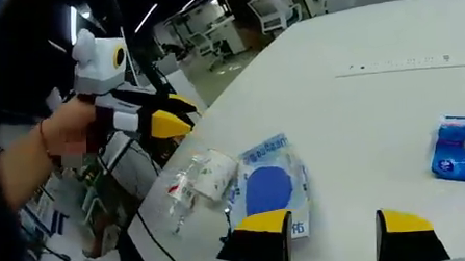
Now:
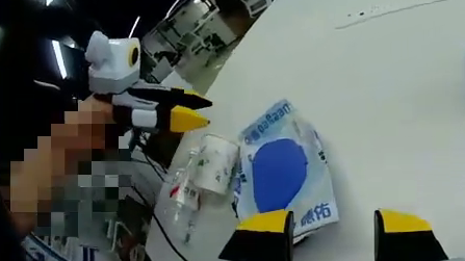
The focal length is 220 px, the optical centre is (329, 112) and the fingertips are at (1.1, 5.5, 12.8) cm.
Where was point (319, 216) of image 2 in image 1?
[296, 231]
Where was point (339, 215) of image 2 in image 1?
[309, 233]
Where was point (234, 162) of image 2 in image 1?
[232, 177]
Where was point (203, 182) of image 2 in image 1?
[202, 187]
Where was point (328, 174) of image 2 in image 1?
[307, 202]
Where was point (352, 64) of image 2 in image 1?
[343, 115]
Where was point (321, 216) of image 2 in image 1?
[297, 231]
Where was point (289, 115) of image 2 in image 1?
[284, 149]
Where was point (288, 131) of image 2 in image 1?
[281, 161]
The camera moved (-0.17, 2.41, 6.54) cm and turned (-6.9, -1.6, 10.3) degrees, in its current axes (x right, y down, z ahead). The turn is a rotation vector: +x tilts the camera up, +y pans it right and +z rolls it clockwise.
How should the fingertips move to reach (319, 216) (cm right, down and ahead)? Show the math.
In image 1: (296, 231)
Lens distortion: too large to triangulate
Depth by eye ≈ 16.1 cm
Right of the camera ≈ -0.7 cm
Down from the camera ≈ 8.4 cm
Offset = (right, down, depth) − fingertips = (-0.7, 8.4, 16.1) − (1.1, 5.5, 12.8) = (-1.8, 2.9, 3.3) cm
Between the fingers? no
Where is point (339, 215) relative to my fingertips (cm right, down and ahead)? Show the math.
In image 1: (309, 233)
Lens distortion: too large to triangulate
Depth by eye ≈ 19.6 cm
Right of the camera ≈ 1.0 cm
Down from the camera ≈ 10.1 cm
Offset = (right, down, depth) − fingertips = (1.0, 10.1, 19.6) − (1.1, 5.5, 12.8) = (-0.1, 4.6, 6.8) cm
Between the fingers? no
